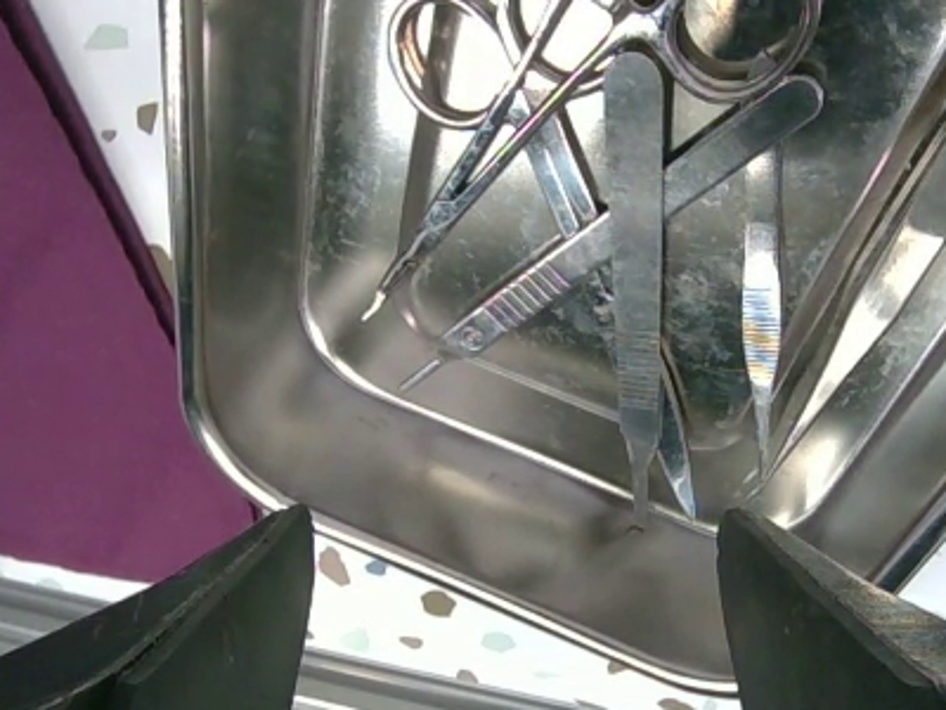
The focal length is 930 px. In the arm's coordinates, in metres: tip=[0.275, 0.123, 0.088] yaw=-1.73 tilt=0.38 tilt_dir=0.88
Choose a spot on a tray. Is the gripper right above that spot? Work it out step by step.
Tray: pixel (256, 190)
Going straight down, the gripper lands at: (624, 302)
Gap right in the picture ≈ -0.085 m
Gap up in the picture ≈ 0.016 m
Picture right, in the arm's axes = (cos(yaw), sin(yaw)) = (cos(-1.73), sin(-1.73)) = (-0.159, -0.987)
Picture up, in the arm's axes = (-sin(yaw), cos(yaw)) = (0.987, -0.159)
Move = gap right · picture right + gap up · picture up = -0.085 · (-0.159, -0.987) + 0.016 · (0.987, -0.159) = (0.029, 0.081) m
Target = tip + move = (0.275, 0.123) + (0.029, 0.081) = (0.304, 0.204) m
Distance to move = √(0.029² + 0.081²) = 0.086 m
Lined up (within 0.02 m)? 0.086 ≥ 0.02, so no
